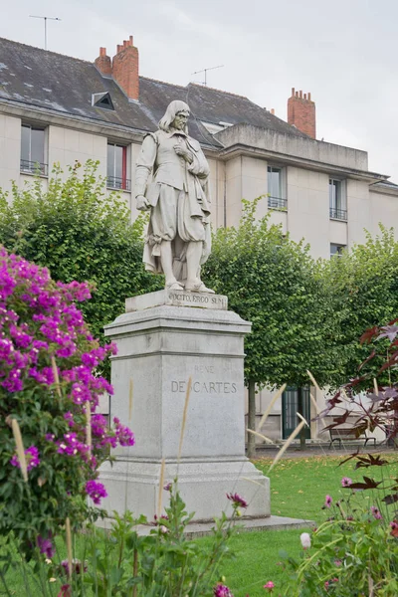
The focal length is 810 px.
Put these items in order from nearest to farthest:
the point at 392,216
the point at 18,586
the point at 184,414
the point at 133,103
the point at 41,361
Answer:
the point at 184,414 < the point at 41,361 < the point at 18,586 < the point at 133,103 < the point at 392,216

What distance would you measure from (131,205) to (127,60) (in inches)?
305

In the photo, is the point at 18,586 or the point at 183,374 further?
the point at 183,374

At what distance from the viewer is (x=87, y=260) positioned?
72.4 feet

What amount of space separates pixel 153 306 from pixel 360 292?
2033 cm

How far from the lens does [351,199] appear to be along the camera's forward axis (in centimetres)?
3834

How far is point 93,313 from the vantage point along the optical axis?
21.8m

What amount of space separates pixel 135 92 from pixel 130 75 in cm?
73

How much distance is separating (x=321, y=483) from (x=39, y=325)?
1152cm

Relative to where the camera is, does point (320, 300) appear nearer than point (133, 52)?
Yes

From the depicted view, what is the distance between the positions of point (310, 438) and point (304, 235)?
8.98 meters

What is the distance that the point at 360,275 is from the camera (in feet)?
95.3

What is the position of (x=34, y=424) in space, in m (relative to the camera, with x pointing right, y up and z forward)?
(-0.72, -0.55, 3.53)

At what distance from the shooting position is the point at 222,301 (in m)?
9.55

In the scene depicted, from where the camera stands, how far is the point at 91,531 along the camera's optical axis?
384 cm

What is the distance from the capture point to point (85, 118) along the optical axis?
3077 cm

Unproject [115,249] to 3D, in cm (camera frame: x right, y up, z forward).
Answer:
(-232, 137, 2262)

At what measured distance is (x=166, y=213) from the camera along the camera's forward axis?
9.66m

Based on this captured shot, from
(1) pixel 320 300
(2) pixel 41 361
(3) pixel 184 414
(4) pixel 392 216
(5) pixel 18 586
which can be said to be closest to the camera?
(3) pixel 184 414

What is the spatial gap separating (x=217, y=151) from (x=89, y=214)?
42.2ft

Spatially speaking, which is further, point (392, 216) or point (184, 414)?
point (392, 216)

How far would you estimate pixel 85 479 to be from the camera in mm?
3768

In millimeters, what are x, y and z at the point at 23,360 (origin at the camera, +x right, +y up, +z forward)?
(-770, -273, 3557)
